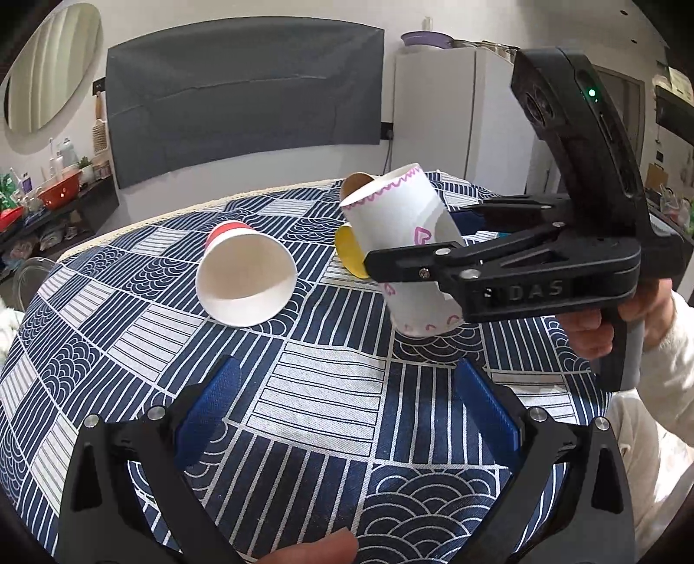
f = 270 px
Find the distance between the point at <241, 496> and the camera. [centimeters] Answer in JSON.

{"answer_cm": 9.5}

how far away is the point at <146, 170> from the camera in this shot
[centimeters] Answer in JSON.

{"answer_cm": 73.4}

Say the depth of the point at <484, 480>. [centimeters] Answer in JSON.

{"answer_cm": 10.1}

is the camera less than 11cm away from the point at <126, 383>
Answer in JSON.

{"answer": false}

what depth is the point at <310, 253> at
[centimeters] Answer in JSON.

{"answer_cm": 28.9}

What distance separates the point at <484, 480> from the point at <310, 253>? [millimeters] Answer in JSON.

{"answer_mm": 261}

